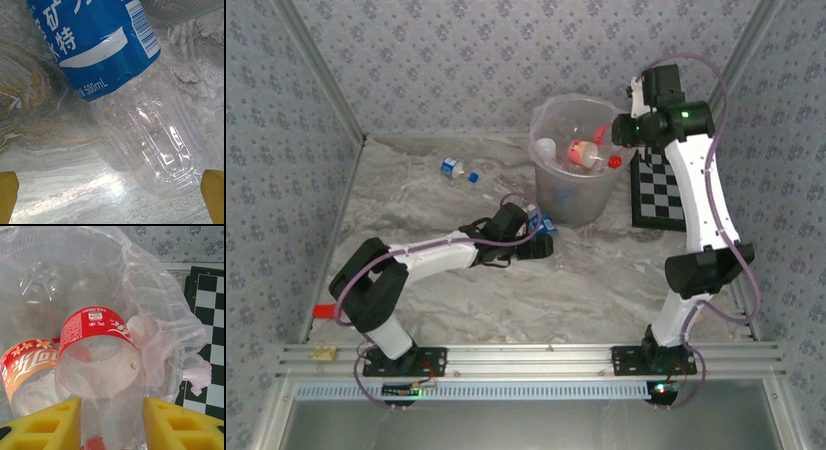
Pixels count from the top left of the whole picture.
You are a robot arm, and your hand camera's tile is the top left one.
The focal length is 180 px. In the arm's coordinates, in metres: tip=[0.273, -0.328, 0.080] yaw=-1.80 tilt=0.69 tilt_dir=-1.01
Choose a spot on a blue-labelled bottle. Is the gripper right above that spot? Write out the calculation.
Blue-labelled bottle: pixel (108, 70)
Where the gripper would land: (69, 157)
Gap right in the image ≈ 0.004 m
Gap up in the image ≈ 0.058 m
Image right, in the arm's axes = (cos(yaw), sin(yaw)) = (cos(-1.80), sin(-1.80)) = (-0.227, -0.974)
Image up, in the arm's axes = (-sin(yaw), cos(yaw)) = (0.974, -0.227)
Move = gap right × image right + gap up × image up = 0.004 × (-0.227, -0.974) + 0.058 × (0.974, -0.227) = (0.056, -0.017) m
New position = tip + move = (0.273, -0.328) + (0.056, -0.017) = (0.329, -0.345) m
Length of the move = √(0.056² + (-0.017)²) = 0.059 m
Lined up (within 0.02 m)? 0.059 ≥ 0.02, so no
